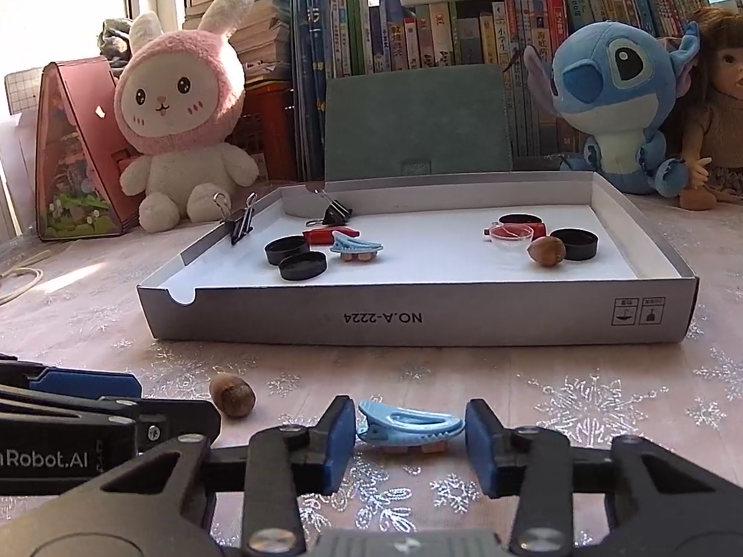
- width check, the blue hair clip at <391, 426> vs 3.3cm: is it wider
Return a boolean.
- false
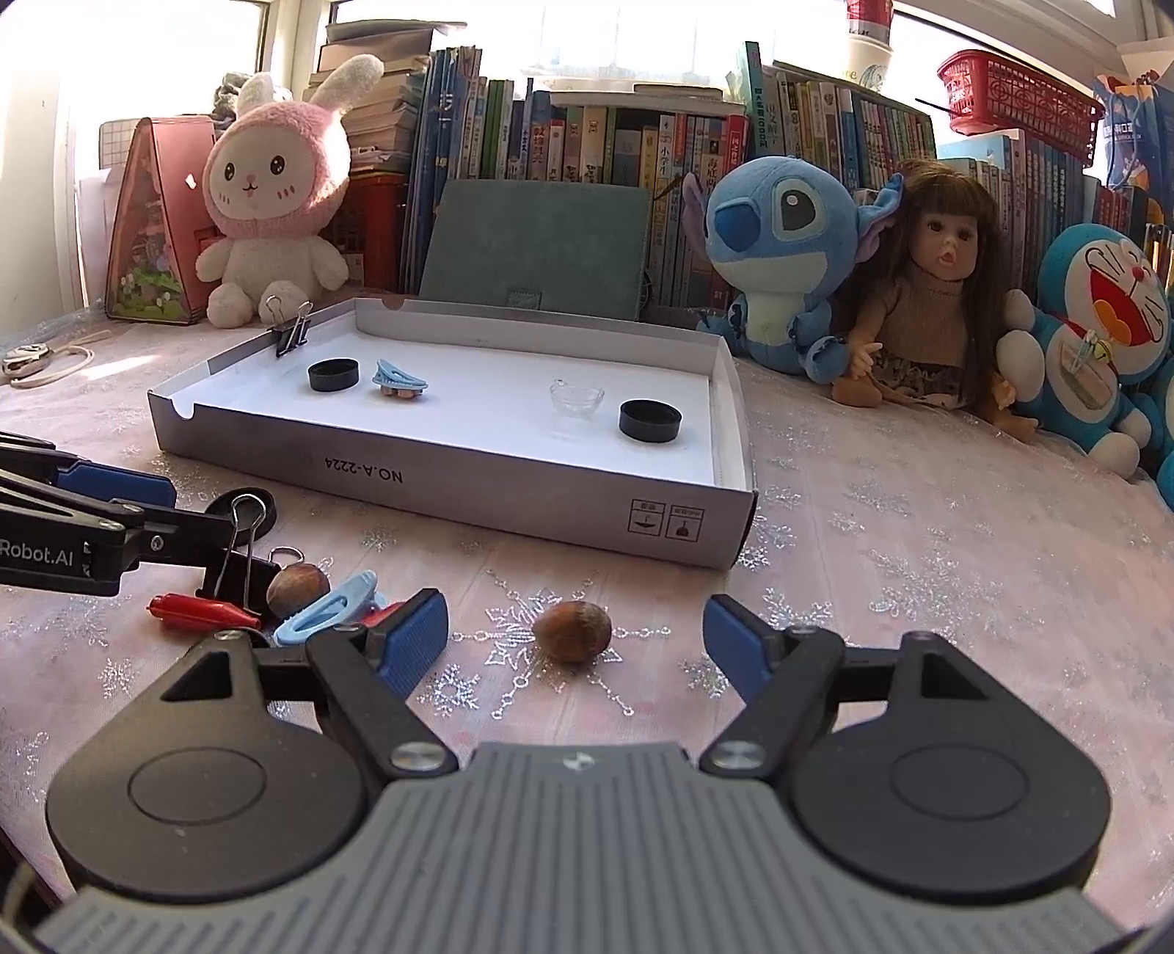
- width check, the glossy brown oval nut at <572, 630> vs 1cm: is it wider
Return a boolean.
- true
